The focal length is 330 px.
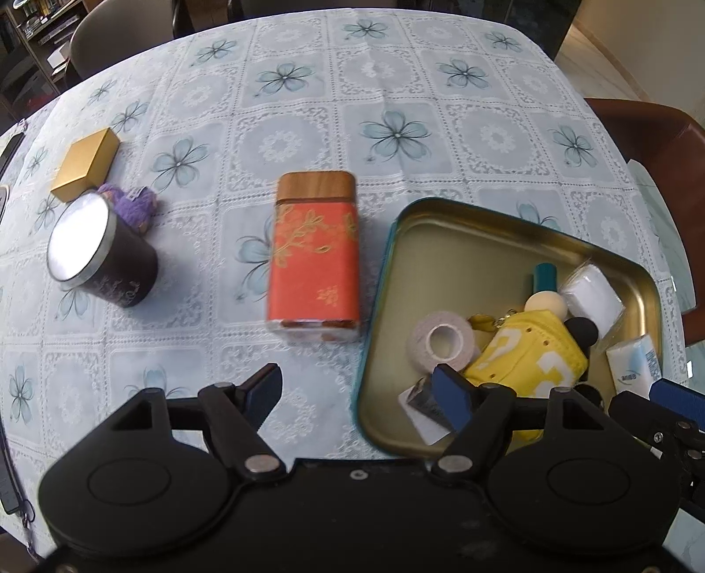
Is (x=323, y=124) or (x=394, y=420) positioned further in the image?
(x=323, y=124)

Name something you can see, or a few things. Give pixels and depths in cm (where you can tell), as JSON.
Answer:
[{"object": "flowered tablecloth", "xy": [397, 132], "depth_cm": 32.7}, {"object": "red tin", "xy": [315, 256], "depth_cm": 21.3}, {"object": "dark round tin", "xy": [102, 256], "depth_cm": 19.0}, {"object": "gold box", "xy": [86, 163]}]

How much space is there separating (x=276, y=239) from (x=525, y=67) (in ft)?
1.613

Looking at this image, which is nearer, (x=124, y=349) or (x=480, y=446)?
(x=480, y=446)

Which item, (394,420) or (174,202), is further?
(174,202)

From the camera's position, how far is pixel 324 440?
9.27 inches

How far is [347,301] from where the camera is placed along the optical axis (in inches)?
8.12

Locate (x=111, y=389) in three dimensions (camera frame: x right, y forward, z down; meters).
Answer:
(-0.238, 0.238, 0.094)

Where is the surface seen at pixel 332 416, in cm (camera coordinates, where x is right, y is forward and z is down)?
(-2.1, 24.2, 9.7)

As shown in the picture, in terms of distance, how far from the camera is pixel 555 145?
33.6 cm

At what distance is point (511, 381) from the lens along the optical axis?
0.187 m

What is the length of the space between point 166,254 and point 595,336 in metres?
0.404

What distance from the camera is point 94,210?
19.2cm

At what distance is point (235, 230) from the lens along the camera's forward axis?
0.945 ft

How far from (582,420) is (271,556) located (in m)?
0.087

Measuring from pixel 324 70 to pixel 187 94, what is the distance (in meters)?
0.196

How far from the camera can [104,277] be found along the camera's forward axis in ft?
0.665

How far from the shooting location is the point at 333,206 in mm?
225
